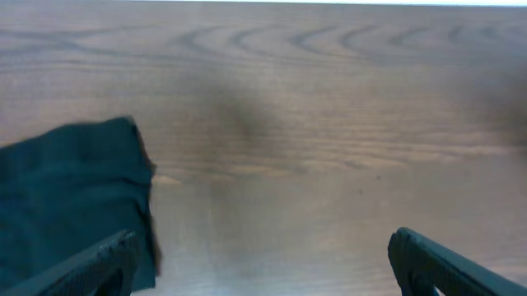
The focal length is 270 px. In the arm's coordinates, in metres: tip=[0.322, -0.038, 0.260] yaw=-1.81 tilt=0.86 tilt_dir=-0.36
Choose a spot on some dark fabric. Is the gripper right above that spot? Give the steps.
Dark fabric: pixel (76, 173)
Going straight down, the gripper lands at: (236, 255)
Gap right in the picture ≈ -0.195 m
Gap up in the picture ≈ 0.087 m
Picture right, in the arm's axes = (cos(yaw), sin(yaw)) = (cos(-1.81), sin(-1.81)) = (-0.237, -0.972)
Picture up, in the arm's axes = (-sin(yaw), cos(yaw)) = (0.972, -0.237)
Move = gap right · picture right + gap up · picture up = -0.195 · (-0.237, -0.972) + 0.087 · (0.972, -0.237) = (0.131, 0.169) m
Target = tip + move = (0.322, -0.038) + (0.131, 0.169) = (0.453, 0.131) m
Distance to move = √(0.131² + 0.169²) = 0.214 m
Lined up (within 0.02 m)? 0.214 ≥ 0.02, so no
